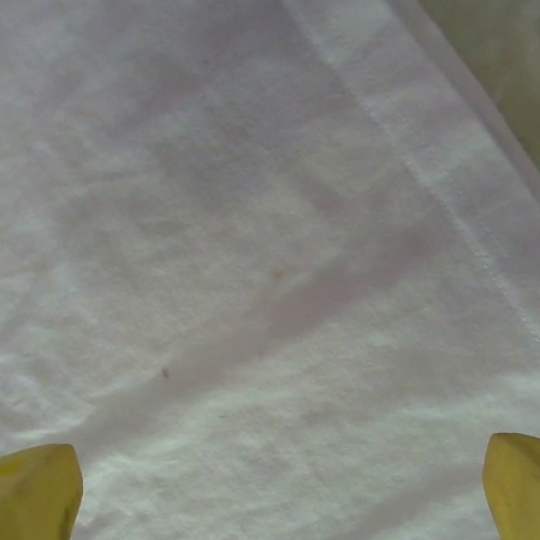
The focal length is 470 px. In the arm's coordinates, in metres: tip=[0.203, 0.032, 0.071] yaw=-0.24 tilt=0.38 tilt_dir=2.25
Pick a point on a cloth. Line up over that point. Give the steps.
Cloth: pixel (214, 241)
Where the gripper would land: (337, 354)
Gap right in the image ≈ -0.040 m
Gap up in the image ≈ 0.037 m
Image right, in the arm's axes = (cos(yaw), sin(yaw)) = (cos(-0.24), sin(-0.24)) = (0.971, -0.238)
Image up, in the arm's axes = (-sin(yaw), cos(yaw)) = (0.238, 0.971)
Move = gap right × image right + gap up × image up = -0.040 × (0.971, -0.238) + 0.037 × (0.238, 0.971) = (-0.030, 0.045) m
New position = tip + move = (0.203, 0.032) + (-0.030, 0.045) = (0.173, 0.077) m
Length of the move = √((-0.030)² + 0.045²) = 0.054 m
Lined up to begin with (within 0.02 m)? 0.054 ≥ 0.02, so no
